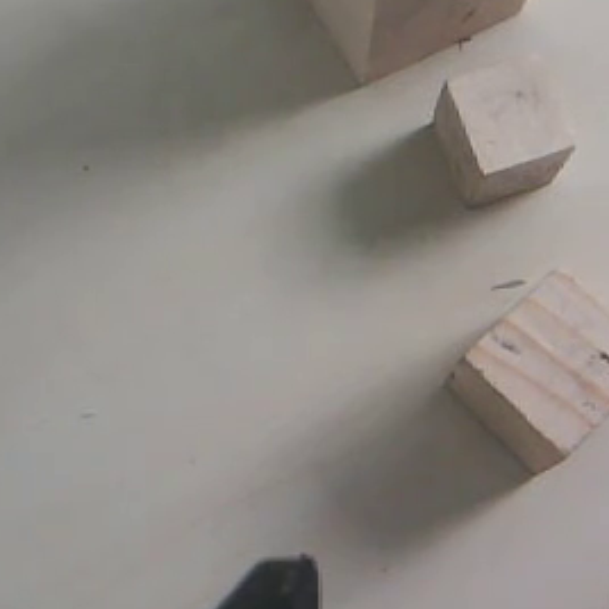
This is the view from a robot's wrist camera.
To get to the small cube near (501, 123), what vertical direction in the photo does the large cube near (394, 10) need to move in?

down

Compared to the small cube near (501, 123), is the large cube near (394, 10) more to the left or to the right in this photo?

left

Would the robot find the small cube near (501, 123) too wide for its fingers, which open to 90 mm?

no

